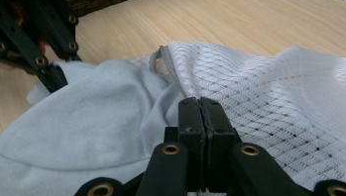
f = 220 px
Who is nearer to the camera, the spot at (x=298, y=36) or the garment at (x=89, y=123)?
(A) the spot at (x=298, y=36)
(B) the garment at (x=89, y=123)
(B)

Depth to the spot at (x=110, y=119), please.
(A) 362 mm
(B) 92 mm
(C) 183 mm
(C)

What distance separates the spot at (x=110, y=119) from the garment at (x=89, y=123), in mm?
18 mm

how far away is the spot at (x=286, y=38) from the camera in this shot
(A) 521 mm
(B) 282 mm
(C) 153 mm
(B)

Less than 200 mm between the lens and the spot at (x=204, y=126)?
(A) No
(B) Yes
(B)

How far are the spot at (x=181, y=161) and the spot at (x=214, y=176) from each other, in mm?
20 mm

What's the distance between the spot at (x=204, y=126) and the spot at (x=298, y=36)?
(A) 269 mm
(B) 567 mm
(A)

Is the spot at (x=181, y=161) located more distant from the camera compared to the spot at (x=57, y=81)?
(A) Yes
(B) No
(B)

